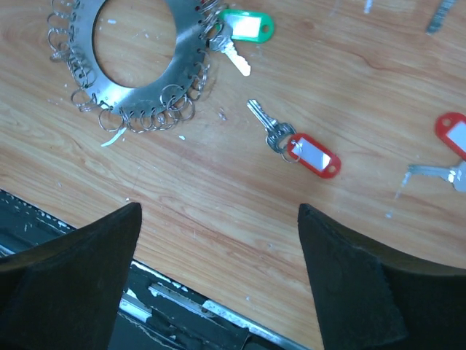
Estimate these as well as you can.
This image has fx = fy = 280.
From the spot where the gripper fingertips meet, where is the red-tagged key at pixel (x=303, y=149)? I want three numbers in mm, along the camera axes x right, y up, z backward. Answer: (67, 39, -86)
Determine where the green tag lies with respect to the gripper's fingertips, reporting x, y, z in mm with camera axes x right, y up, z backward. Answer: (23, 140, -81)
